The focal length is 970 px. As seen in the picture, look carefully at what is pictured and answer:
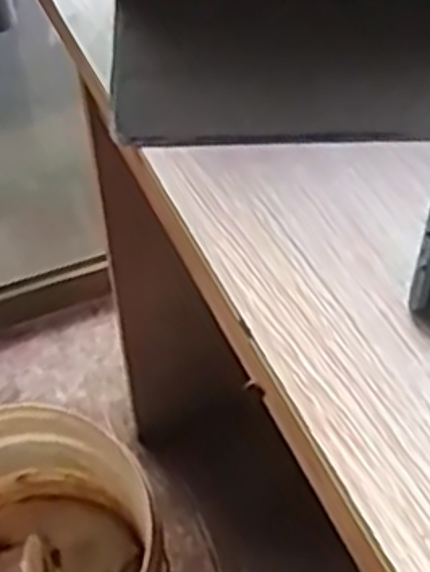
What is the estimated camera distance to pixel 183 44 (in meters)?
0.568

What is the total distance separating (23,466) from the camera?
1.066 meters

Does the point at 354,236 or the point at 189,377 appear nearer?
the point at 354,236

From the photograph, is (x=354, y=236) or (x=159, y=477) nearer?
(x=354, y=236)

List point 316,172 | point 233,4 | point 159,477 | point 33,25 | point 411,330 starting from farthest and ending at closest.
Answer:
1. point 159,477
2. point 33,25
3. point 233,4
4. point 316,172
5. point 411,330

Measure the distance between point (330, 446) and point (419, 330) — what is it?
71mm

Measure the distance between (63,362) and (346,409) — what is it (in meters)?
0.919

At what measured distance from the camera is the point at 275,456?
3.642ft

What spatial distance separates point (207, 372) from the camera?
44.09 inches

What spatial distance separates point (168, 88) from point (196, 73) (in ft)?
0.074

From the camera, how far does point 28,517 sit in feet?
3.778

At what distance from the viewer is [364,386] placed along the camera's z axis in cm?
43.3

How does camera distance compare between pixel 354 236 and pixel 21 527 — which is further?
pixel 21 527

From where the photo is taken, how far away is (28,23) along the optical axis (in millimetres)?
1047

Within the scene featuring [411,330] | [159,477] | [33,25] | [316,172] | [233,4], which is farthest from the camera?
[159,477]

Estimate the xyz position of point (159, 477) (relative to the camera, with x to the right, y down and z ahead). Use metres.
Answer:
(-0.068, 0.230, 1.199)

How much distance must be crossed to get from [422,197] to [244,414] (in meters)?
0.674

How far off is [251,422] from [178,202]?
2.123 feet

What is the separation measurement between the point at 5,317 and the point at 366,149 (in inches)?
33.76

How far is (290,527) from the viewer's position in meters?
1.112

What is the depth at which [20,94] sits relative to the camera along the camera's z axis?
1.189m

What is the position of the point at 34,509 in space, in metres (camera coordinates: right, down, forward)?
(-0.211, 0.260, 1.152)

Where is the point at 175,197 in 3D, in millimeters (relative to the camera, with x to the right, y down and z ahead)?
(-21, -46, 505)
